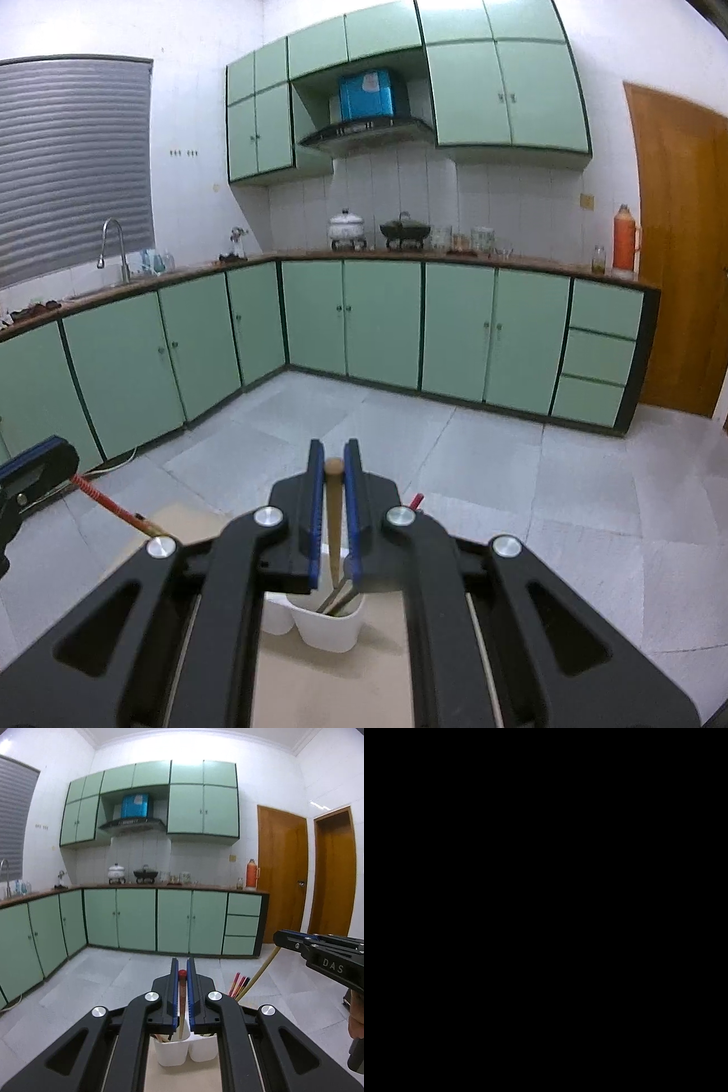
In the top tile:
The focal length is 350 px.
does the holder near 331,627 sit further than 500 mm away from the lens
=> No.
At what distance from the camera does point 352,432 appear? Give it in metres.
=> 1.65
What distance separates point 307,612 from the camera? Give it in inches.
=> 9
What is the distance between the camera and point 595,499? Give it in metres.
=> 1.08
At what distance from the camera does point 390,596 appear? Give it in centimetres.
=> 36
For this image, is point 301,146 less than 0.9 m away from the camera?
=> No.
